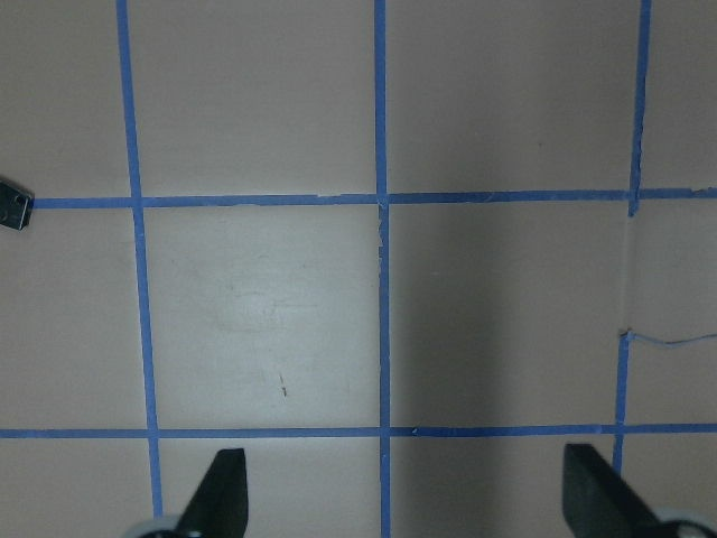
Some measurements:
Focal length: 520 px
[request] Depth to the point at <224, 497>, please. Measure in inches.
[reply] 4.9 inches
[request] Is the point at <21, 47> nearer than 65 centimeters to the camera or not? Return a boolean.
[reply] true
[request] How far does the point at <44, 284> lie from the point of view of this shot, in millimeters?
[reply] 521 millimeters
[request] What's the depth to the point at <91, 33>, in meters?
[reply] 0.487 meters
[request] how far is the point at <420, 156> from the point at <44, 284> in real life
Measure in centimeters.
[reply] 39.6 centimeters
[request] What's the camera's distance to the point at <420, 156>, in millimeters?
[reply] 499 millimeters
